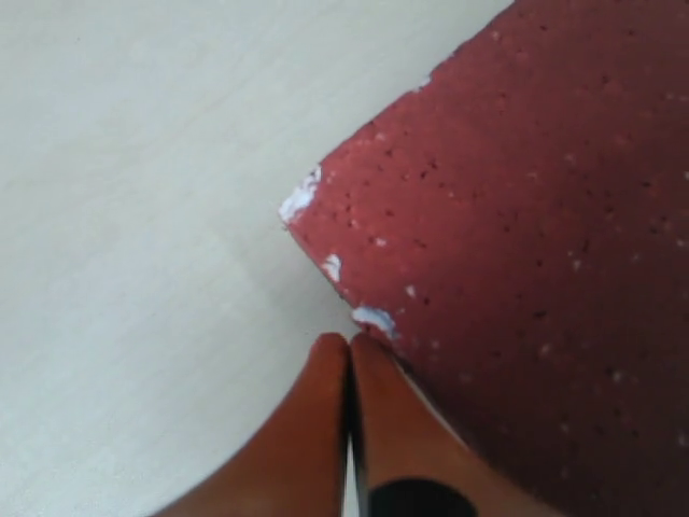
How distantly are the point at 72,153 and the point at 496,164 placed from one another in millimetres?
122

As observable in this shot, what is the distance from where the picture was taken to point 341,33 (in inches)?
6.42

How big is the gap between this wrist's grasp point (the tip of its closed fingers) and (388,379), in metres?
0.03

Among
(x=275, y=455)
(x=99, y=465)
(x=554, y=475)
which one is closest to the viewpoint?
(x=275, y=455)

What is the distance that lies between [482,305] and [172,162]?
0.10 m

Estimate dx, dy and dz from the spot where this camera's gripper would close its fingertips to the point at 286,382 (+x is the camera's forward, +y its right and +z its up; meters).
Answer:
(0.029, -0.017, -0.010)

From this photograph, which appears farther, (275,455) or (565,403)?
(565,403)

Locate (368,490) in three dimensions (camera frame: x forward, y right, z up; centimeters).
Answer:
(6.3, 0.3, -3.0)

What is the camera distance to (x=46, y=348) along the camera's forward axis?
150mm

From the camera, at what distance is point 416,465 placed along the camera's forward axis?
0.07 meters

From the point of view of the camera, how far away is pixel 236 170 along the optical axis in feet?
0.52

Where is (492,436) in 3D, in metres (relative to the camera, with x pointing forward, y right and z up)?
(0.099, 0.028, -0.038)

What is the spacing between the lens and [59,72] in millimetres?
162

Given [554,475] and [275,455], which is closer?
[275,455]

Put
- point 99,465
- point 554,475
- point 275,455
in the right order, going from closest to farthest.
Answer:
point 275,455 < point 554,475 < point 99,465

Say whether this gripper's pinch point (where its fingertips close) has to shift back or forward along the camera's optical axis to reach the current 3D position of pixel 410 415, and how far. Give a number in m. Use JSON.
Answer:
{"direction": "back", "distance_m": 0.038}

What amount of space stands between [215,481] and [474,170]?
0.07 meters

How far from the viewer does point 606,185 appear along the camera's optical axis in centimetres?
10.4

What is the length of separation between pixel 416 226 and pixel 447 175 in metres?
0.01

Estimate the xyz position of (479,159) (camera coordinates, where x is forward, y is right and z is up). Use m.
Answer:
(0.107, 0.027, 0.015)

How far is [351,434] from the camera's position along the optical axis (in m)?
0.10

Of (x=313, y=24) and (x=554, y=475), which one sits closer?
(x=554, y=475)

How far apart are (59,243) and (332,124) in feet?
0.28

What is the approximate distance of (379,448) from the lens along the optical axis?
0.07 m

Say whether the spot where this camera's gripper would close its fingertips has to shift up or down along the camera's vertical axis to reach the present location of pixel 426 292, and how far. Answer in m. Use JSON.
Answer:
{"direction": "up", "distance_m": 0.020}

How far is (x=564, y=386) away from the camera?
9.9 cm

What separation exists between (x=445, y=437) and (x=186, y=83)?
129mm
